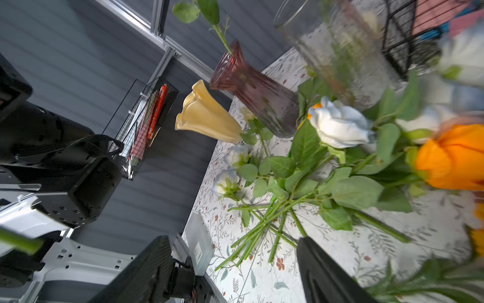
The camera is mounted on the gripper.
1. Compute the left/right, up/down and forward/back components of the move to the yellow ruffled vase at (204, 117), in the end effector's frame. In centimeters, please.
left by 8.6 centimeters, down by 4.7 centimeters and forward by 38.1 centimeters
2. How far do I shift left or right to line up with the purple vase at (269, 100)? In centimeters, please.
right by 7.0 centimeters
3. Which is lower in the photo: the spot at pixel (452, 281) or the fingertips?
the spot at pixel (452, 281)
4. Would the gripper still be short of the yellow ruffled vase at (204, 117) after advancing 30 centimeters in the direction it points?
yes
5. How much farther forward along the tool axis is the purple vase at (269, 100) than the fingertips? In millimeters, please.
299 millimeters
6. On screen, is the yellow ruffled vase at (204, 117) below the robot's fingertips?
no
